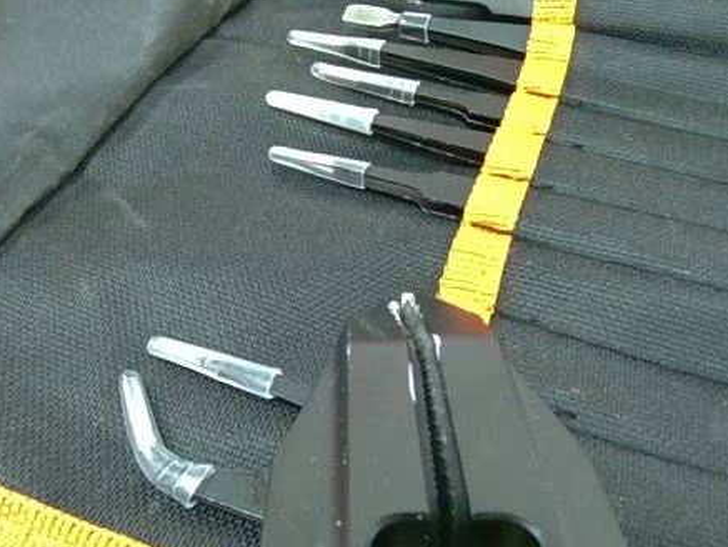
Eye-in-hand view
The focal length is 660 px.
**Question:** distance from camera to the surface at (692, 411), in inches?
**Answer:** Around 4.0 inches.

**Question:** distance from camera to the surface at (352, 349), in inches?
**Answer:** Around 3.1 inches.

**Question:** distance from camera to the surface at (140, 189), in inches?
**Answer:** Around 5.5 inches.

